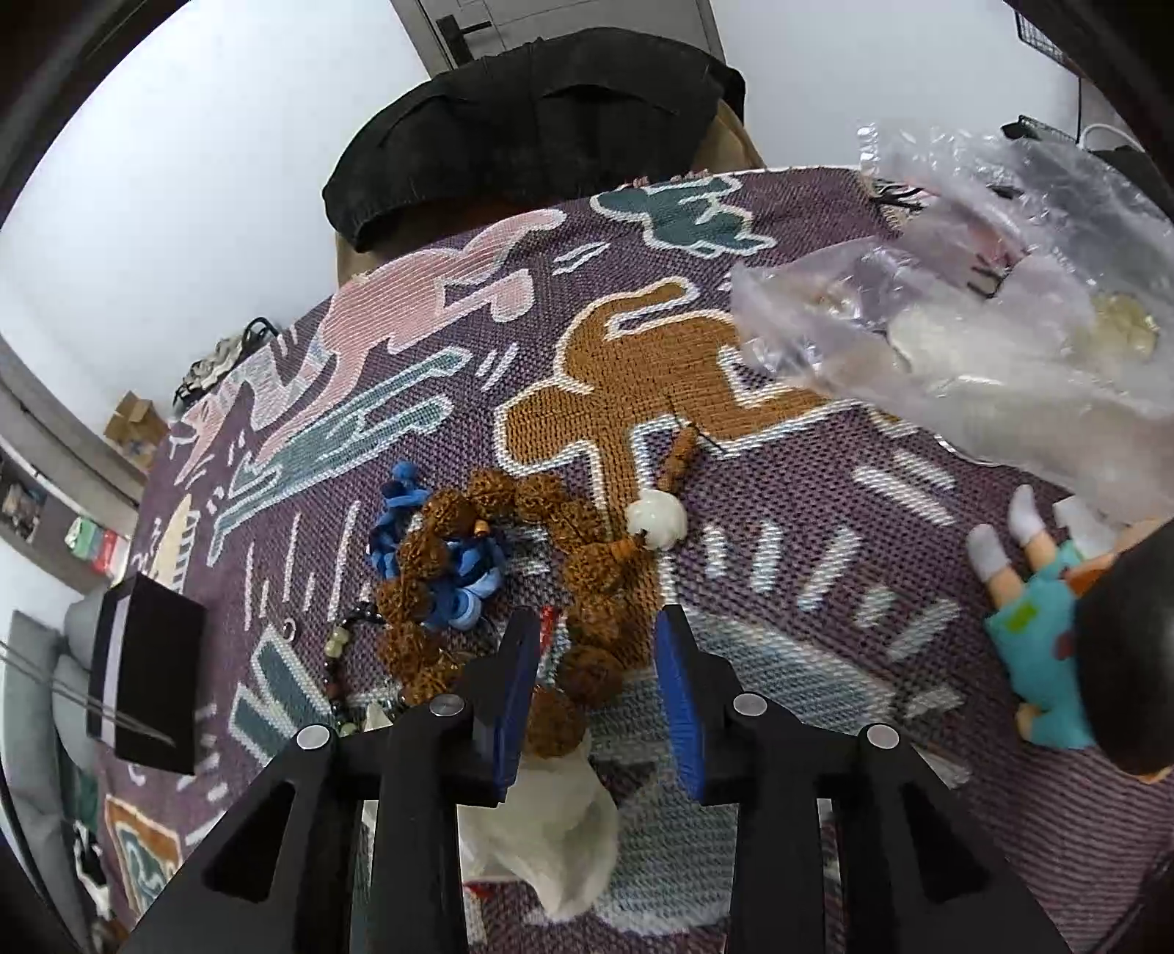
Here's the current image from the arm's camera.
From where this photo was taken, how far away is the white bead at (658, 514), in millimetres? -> 152 millimetres
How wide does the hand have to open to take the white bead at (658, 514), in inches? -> 0.8 inches
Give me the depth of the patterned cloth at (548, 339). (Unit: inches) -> 8.7 inches
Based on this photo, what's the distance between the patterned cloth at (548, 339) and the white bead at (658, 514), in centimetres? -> 12.1 centimetres
